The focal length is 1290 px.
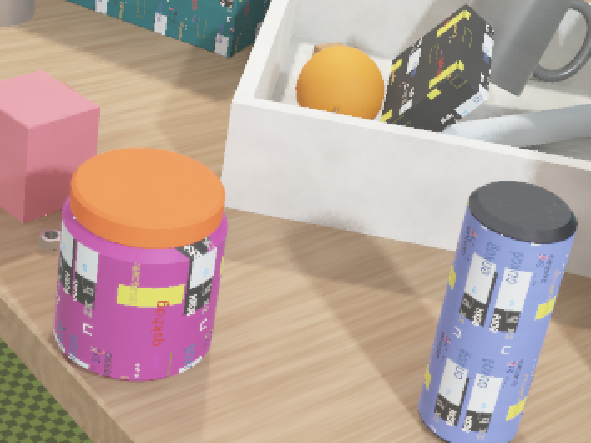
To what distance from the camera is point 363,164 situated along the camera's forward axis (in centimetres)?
80.1

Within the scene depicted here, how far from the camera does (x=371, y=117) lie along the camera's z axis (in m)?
0.868

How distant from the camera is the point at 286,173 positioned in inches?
31.92

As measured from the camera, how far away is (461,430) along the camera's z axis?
25.66 inches

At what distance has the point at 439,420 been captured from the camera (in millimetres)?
657

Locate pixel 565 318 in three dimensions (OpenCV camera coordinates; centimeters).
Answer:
(16.3, 5.8, 77.7)

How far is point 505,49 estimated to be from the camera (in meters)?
0.938

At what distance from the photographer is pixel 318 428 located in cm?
65.9

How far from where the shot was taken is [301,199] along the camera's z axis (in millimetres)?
819

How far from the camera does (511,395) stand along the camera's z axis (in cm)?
64.2

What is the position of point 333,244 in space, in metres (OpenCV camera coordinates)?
(0.024, 0.015, 0.810)
